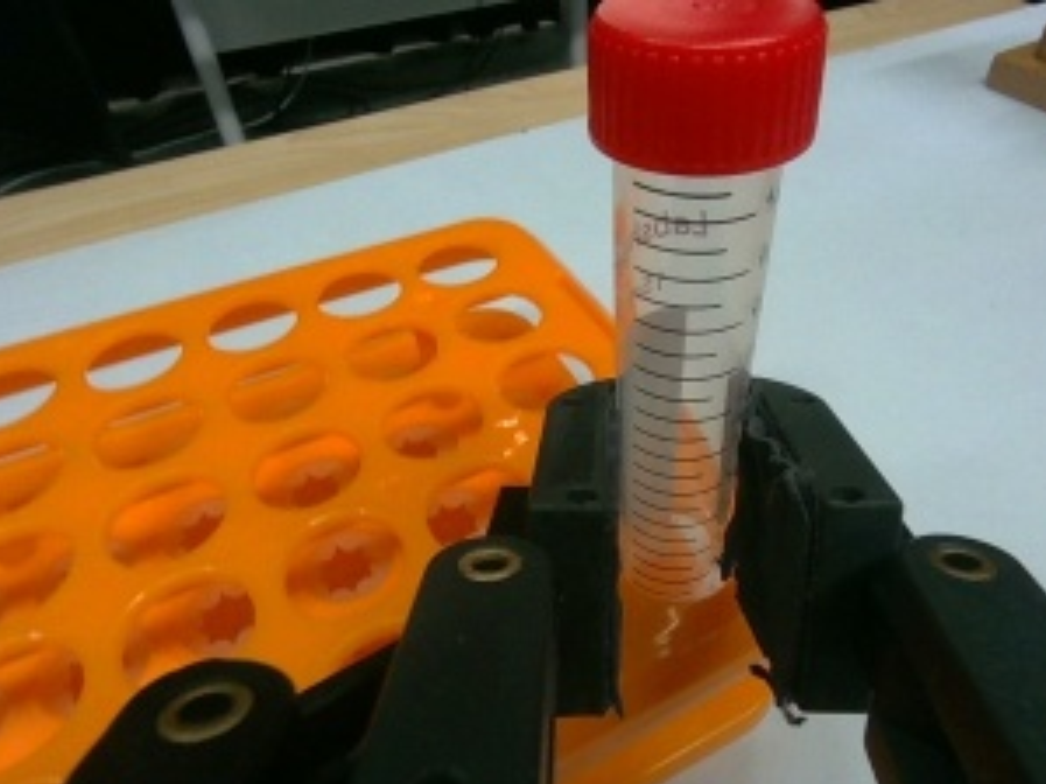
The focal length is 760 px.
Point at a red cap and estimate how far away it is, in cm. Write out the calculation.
Pixel: (704, 64)
Edges: (589, 87), (820, 87)
Apparent size = 820 - 589 = 231 px
Physical size ≈ 1.8 cm
Depth = focal length × physical size / apparent size = 760 × 1.8 / 231 = 5.9 cm
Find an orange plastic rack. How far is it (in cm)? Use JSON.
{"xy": [180, 481], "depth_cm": 12.6}
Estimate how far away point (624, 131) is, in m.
0.061
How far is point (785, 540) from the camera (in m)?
0.081
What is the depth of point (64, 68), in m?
1.229
